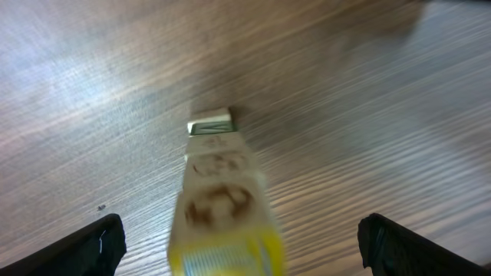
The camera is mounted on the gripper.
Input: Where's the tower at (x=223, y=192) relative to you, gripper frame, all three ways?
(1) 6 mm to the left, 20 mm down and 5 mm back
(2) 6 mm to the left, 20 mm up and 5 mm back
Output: 2
